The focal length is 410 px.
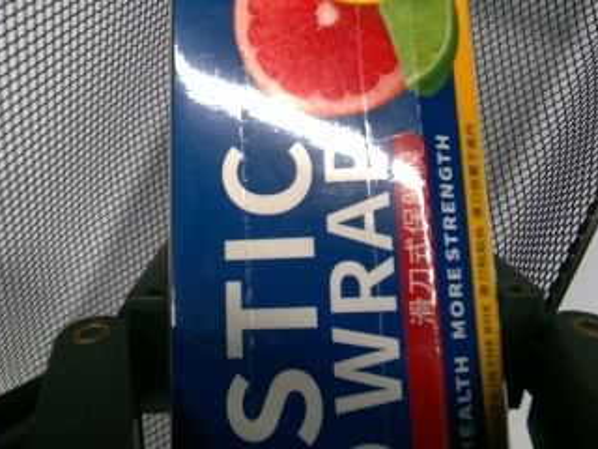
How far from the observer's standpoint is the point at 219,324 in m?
0.067

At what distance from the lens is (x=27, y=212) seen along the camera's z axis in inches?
8.16

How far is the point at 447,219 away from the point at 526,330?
2.7cm

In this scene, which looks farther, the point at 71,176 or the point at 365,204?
the point at 71,176

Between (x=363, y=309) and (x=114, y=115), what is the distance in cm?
18.9

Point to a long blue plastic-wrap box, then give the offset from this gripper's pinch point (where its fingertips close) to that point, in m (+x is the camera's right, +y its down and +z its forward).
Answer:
[326, 232], offset (0.001, -0.005, -0.044)

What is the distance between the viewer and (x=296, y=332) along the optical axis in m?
0.067

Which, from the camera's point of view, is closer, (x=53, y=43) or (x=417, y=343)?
(x=417, y=343)

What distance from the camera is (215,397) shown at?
0.216 ft

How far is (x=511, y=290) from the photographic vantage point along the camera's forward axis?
0.251 ft

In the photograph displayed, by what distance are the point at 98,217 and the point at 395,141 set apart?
0.180 m

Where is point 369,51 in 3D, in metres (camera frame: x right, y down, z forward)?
(0.012, -0.030, 0.070)

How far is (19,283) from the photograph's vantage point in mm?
205

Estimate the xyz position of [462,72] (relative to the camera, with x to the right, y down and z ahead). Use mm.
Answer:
(27, -26, 69)

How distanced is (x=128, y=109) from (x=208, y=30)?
6.07 inches

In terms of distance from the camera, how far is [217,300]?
0.222ft

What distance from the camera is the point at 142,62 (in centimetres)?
20.6
